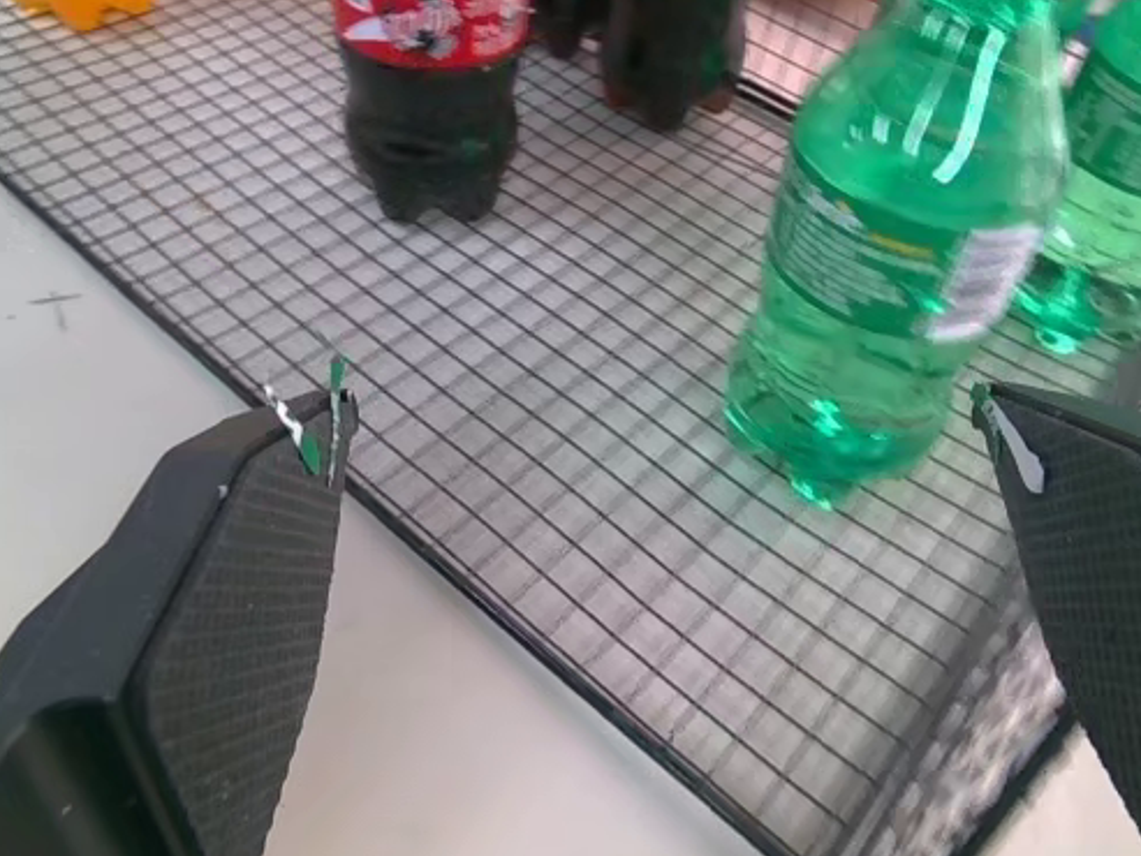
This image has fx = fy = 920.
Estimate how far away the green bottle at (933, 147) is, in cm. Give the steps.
Real span ≈ 5.6 cm
Opposite edges: (799, 112), (1058, 180)
Apparent span = √((1058 − 799)² + (180 − 112)²) = 268 px
Distance from the camera = focal length × real span ÷ apparent span = 920 × 5.6 ÷ 268 = 19.2 cm
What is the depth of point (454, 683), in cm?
22.3
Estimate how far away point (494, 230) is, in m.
0.341
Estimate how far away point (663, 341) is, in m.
0.313
